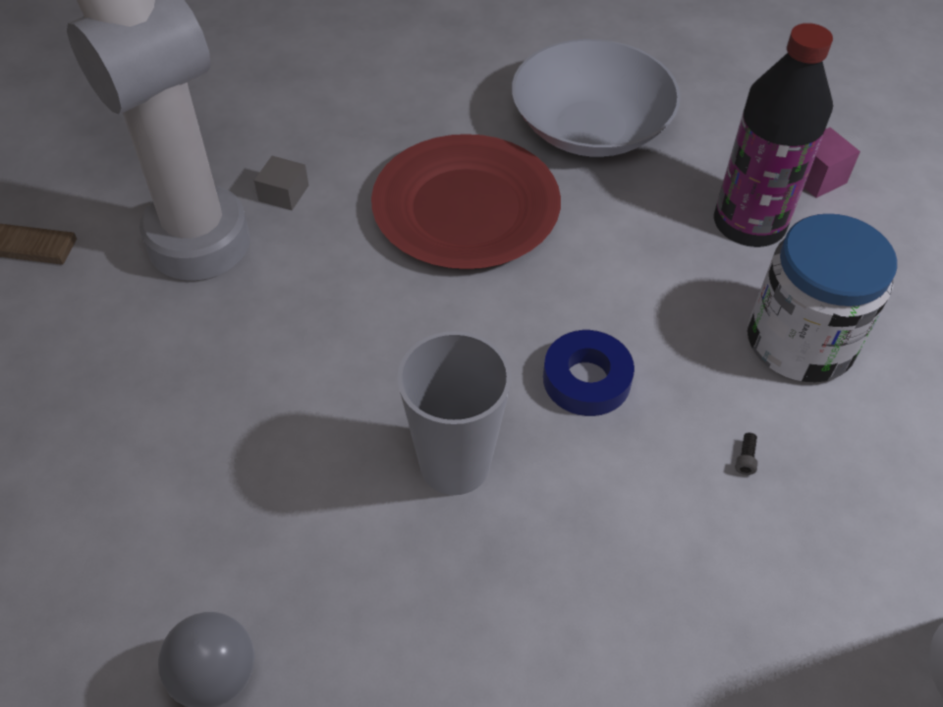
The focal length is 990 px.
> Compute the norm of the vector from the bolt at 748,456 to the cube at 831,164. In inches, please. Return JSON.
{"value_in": 11.9}
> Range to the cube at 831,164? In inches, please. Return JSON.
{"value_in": 33.8}
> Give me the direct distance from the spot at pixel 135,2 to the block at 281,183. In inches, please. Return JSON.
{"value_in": 9.0}
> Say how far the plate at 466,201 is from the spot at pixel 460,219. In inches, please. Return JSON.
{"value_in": 0.9}
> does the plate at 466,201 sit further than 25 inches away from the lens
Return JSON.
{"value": true}
